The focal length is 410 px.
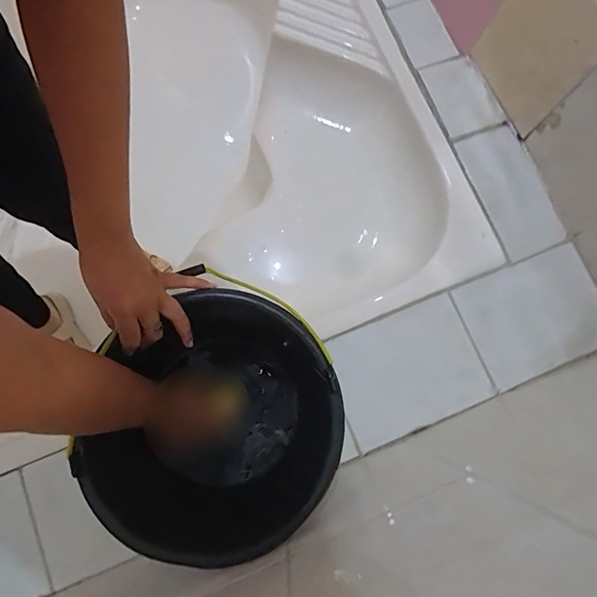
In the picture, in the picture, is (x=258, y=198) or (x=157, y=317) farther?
(x=258, y=198)

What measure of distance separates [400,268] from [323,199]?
0.226m

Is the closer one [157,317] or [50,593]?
[157,317]

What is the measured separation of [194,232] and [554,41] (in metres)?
0.752

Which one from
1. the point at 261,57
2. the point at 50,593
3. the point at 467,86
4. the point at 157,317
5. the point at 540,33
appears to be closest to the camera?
the point at 157,317

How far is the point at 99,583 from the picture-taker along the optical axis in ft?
2.025

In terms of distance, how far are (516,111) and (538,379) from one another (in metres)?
0.537

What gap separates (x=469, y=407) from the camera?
688mm

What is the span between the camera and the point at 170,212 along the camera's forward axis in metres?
0.951

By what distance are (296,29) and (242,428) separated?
0.765 metres

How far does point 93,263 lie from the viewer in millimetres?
404

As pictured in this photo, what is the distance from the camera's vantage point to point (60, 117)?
0.358m

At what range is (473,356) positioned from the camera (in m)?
0.700

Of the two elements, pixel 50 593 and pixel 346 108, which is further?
pixel 346 108

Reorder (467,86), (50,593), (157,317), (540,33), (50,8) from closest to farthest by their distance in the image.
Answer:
1. (50,8)
2. (157,317)
3. (50,593)
4. (540,33)
5. (467,86)

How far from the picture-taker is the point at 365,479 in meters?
0.631

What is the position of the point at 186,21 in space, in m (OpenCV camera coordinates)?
(-0.342, -0.845, 1.243)

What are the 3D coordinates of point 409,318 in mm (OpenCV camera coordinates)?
(202, 37, 738)

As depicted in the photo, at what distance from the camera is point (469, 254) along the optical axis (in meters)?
0.743

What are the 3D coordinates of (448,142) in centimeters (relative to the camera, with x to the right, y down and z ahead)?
(27.8, -28.9, 76.2)

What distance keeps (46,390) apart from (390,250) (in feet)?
2.155

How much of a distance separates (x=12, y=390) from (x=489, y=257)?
0.714 meters

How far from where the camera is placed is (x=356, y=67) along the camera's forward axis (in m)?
0.809
